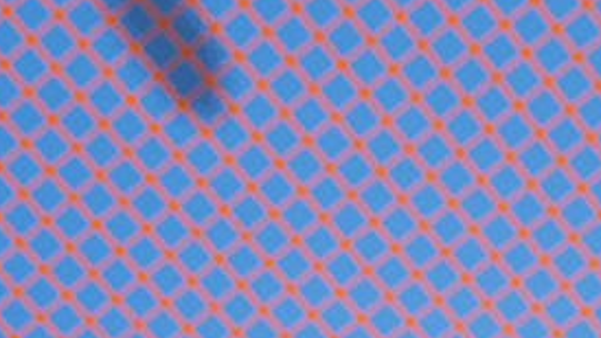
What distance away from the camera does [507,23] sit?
210 mm

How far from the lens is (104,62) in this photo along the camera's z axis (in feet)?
0.63

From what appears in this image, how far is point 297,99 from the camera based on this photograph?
0.20 meters

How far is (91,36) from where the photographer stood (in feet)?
0.63

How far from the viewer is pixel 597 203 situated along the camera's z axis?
219mm

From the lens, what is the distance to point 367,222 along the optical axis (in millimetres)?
210
